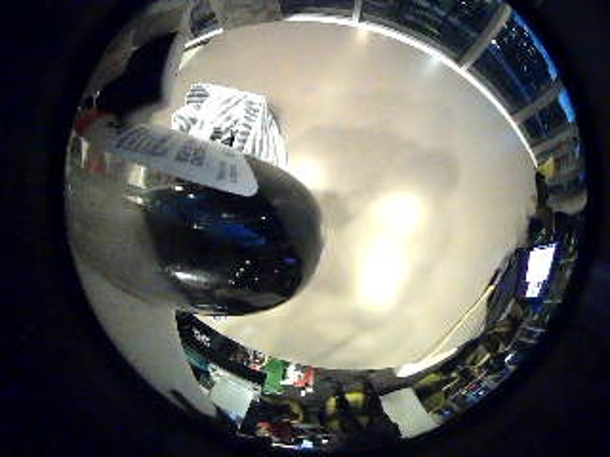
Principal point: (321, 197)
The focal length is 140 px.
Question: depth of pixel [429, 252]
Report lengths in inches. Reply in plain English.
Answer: Measured from the camera, pixel [429, 252] is 8.5 in away.

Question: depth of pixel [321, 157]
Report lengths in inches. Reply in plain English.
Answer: Measured from the camera, pixel [321, 157] is 9.3 in away.

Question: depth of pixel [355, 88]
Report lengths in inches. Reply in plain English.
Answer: Measured from the camera, pixel [355, 88] is 10.3 in away.

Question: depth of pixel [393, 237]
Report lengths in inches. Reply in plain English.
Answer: Measured from the camera, pixel [393, 237] is 8.7 in away.

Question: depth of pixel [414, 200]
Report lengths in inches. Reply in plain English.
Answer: Measured from the camera, pixel [414, 200] is 9.1 in away.

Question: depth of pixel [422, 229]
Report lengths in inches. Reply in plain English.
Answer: Measured from the camera, pixel [422, 229] is 8.8 in away.

